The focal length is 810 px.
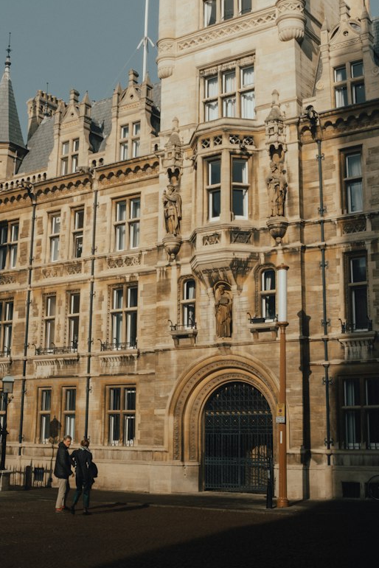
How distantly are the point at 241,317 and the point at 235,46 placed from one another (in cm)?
1125

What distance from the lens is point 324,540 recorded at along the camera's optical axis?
641 inches

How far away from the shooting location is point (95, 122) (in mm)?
39647

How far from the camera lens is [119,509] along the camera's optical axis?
76.6 ft

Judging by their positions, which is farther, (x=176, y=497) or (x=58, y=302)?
(x=58, y=302)

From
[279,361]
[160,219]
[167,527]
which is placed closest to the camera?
[167,527]

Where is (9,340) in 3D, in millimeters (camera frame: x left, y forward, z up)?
(8483, 38582, -2660)

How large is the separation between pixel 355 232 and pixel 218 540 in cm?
1431

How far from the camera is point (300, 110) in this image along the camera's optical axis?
29.7 metres

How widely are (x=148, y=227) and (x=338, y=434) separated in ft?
39.3

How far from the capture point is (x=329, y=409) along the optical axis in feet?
89.8

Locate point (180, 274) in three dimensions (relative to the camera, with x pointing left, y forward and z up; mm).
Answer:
(358, 31439, 382)

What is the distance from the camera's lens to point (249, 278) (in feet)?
96.4

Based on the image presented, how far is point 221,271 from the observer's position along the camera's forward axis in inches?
1152

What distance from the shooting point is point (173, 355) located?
1220 inches

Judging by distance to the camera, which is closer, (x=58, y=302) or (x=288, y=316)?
(x=288, y=316)

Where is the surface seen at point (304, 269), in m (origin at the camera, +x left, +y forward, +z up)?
(-4.09, 28.67, 0.53)

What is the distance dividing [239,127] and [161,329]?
8.48m

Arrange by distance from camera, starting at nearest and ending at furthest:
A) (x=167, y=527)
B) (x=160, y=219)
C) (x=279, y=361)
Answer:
(x=167, y=527), (x=279, y=361), (x=160, y=219)

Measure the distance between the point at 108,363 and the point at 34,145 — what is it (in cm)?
1445

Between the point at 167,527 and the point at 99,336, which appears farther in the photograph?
the point at 99,336

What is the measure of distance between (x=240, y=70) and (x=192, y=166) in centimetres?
447

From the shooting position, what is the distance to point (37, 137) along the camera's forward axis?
42.9 m
